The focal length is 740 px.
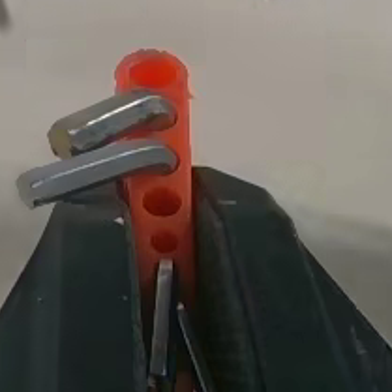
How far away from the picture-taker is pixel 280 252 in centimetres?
7.7

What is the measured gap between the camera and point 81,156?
0.09 meters

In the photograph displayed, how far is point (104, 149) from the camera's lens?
0.09 m

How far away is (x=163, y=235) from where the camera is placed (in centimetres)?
8.6

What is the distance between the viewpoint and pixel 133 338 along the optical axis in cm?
6.6

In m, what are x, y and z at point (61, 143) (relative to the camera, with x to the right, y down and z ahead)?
(-0.017, -0.007, 0.092)

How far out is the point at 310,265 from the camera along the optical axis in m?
0.08

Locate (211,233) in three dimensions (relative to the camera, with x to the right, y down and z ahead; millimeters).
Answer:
(1, 4, 80)

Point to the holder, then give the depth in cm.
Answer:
(154, 143), 8.7 cm

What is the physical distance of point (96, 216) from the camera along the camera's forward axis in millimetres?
78

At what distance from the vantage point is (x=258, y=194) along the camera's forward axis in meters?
0.09
